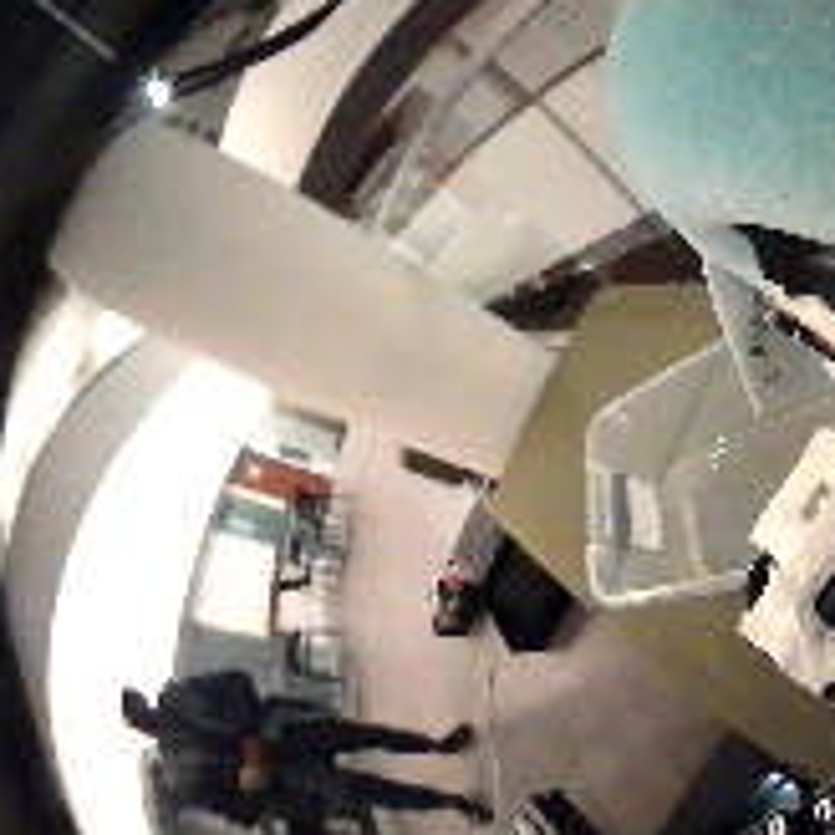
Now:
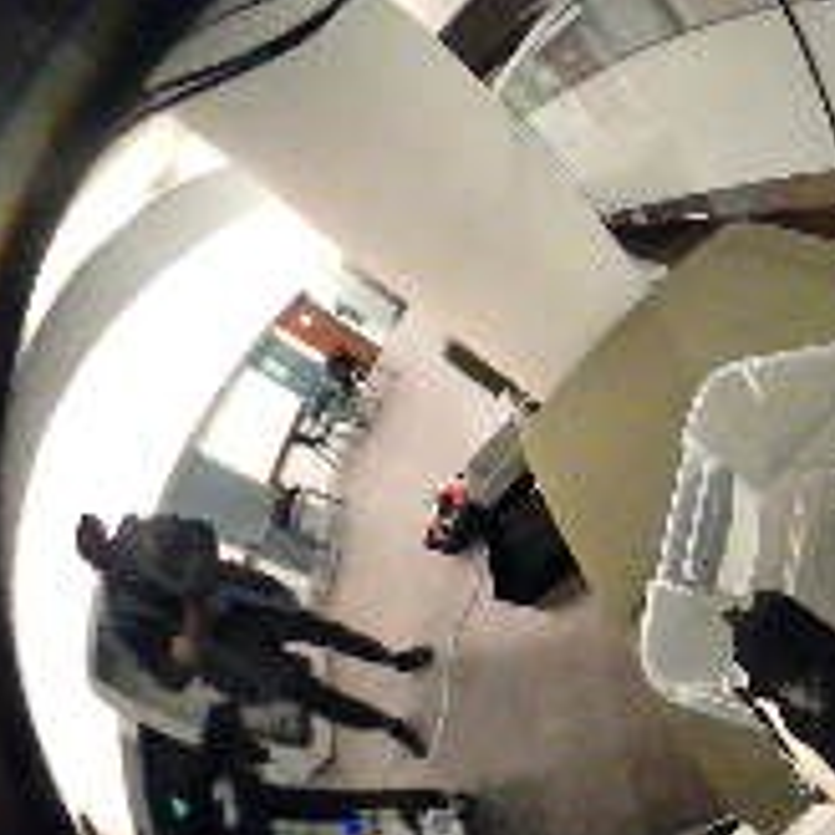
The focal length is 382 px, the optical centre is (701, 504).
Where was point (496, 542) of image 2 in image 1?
[498, 609]
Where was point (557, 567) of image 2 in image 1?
[553, 608]
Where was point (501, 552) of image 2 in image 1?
[505, 616]
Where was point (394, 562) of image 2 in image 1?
[410, 666]
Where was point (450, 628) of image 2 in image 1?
[481, 701]
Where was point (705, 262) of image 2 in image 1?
[589, 319]
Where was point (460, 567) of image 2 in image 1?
[472, 646]
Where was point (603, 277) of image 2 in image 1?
[512, 354]
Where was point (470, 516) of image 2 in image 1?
[469, 594]
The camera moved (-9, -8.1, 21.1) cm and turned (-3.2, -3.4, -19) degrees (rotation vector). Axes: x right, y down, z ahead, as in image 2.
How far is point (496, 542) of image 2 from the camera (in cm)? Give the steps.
Match in image 1: (498, 609)
Lens distortion: too large to triangulate
Depth ≈ 133.5 cm
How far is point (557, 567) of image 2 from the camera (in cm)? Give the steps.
Match in image 1: (553, 608)
Lens distortion: too large to triangulate
Depth ≈ 120.7 cm
